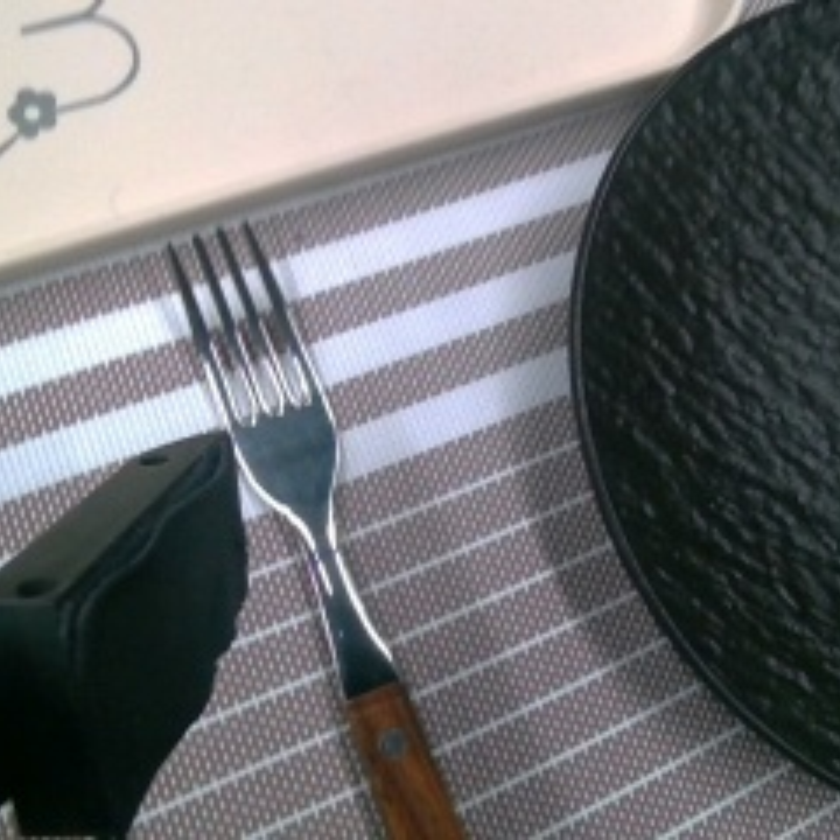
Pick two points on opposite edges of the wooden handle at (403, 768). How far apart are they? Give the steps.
True size ≈ 1.4 cm
Endpoints: (371, 781), (433, 757)
Size in the image = √((433 - 371)² + (781 - 757)²) = 66 px
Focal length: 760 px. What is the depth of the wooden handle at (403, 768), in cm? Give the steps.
Distance = focal length · true size / size in the image = 760 · 1.4 / 66 = 16.1 cm
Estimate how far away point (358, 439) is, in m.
0.18
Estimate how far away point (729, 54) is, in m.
0.19
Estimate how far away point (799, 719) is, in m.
0.16
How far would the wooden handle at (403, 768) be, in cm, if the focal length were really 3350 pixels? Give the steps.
Distance = focal length · true size / size in the image = 3350 · 1.4 / 66 = 71.1 cm
